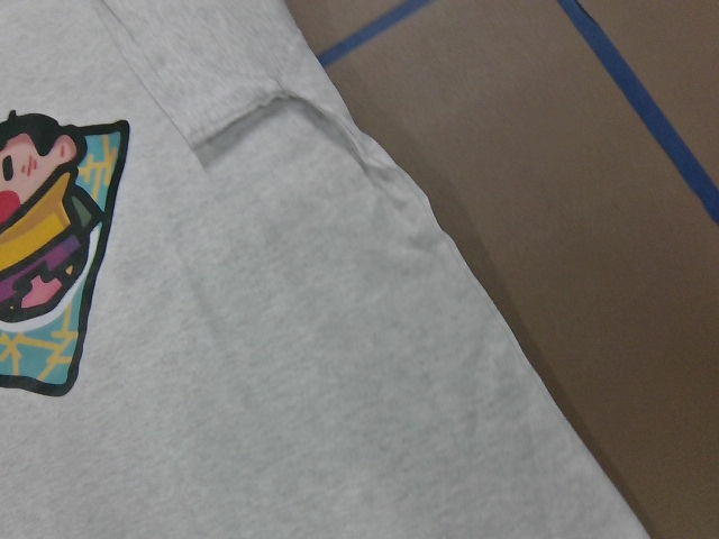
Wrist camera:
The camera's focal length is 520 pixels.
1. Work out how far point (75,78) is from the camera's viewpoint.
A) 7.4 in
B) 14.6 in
B
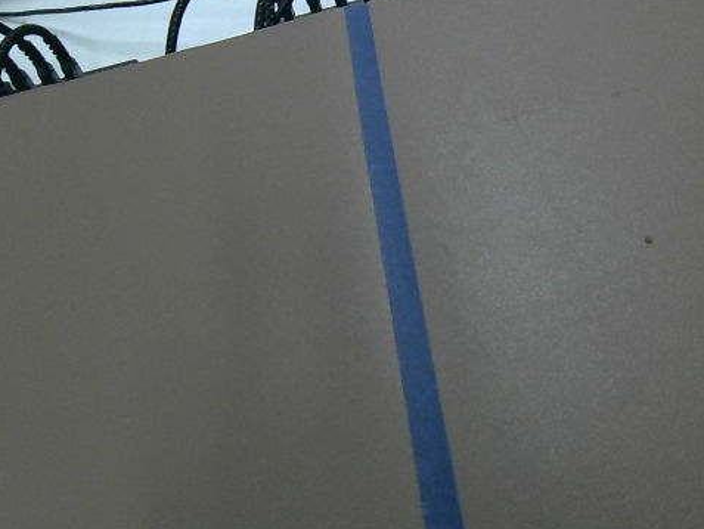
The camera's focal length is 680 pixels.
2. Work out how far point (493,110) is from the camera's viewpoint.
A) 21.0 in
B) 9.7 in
B
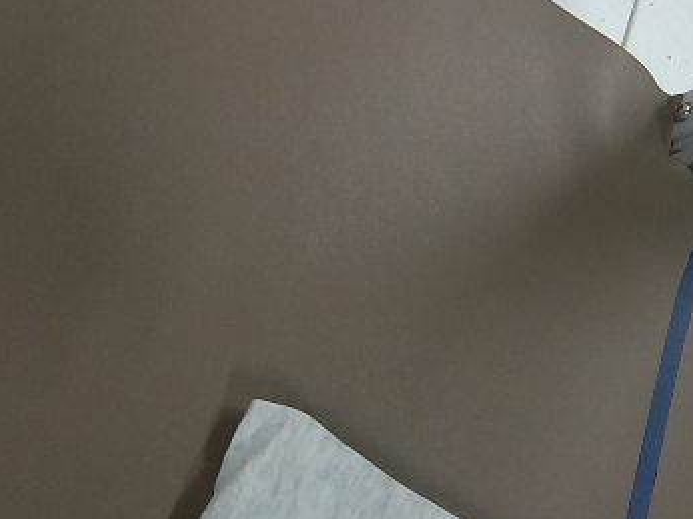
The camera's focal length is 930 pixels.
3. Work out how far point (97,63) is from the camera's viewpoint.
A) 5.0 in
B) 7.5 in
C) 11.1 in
C
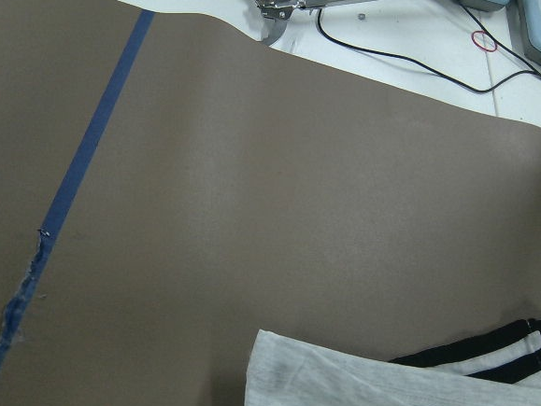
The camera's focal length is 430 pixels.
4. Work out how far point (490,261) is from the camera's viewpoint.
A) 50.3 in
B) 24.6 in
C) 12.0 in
C
